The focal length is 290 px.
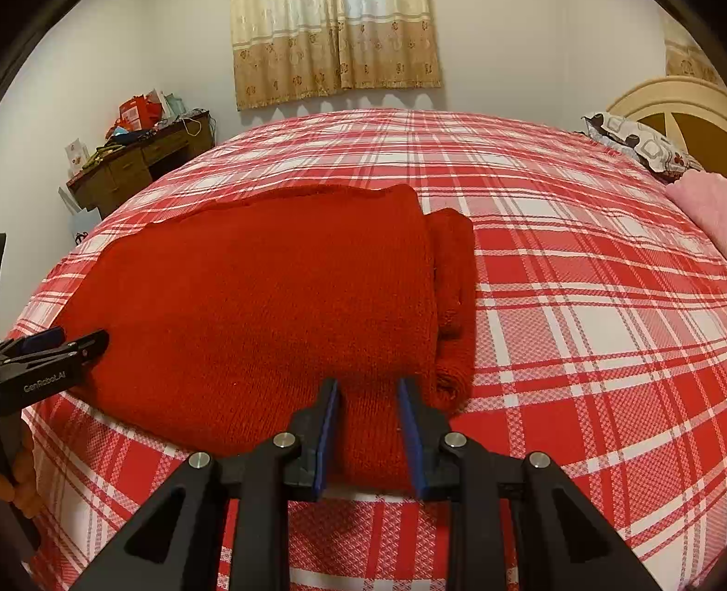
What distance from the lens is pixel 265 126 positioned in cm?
95.9

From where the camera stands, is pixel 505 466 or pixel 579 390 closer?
pixel 505 466

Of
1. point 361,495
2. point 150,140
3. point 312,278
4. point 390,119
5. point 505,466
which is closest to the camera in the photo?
point 505,466

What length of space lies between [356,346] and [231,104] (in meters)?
2.42

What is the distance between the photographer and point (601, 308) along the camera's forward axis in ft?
0.47

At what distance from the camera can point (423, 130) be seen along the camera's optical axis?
57.6 centimetres

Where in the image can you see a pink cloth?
(705, 201)

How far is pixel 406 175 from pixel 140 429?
1.175 ft

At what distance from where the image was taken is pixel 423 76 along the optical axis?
1422 millimetres

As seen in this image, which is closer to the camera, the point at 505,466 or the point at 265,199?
the point at 505,466

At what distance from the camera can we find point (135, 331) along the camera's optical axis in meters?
0.14

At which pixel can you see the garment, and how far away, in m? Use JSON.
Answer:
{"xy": [270, 308], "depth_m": 0.142}

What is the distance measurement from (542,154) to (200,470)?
2.093 ft

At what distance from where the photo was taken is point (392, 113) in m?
0.88

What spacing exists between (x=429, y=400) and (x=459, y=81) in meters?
2.10

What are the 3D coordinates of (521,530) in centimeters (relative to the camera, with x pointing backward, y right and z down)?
(-4.6, 4.2, 6.1)

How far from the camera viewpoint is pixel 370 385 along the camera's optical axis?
0.361ft

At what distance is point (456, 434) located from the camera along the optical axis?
7.3 cm

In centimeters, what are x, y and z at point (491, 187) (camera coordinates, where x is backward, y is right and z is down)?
(-28.8, 14.7, -12.6)

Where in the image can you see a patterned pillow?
[641,141]
